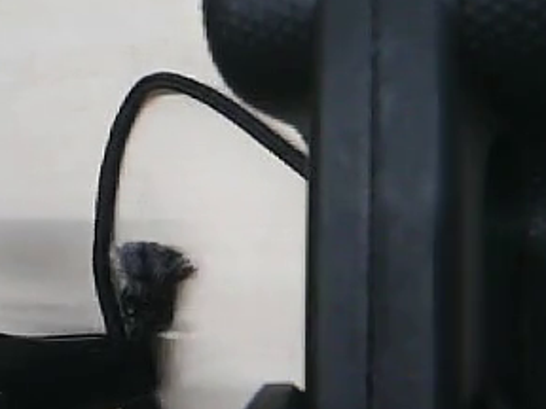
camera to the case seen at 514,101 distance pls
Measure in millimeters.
I'd say 106 millimeters.
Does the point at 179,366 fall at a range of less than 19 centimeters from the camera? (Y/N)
N
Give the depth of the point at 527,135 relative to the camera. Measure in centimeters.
11.5 centimeters from the camera.
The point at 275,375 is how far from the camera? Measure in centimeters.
Somewhere near 35.9 centimeters.
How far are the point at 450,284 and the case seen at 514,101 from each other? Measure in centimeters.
roughly 2.4 centimeters
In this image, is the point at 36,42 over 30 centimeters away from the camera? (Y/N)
Y
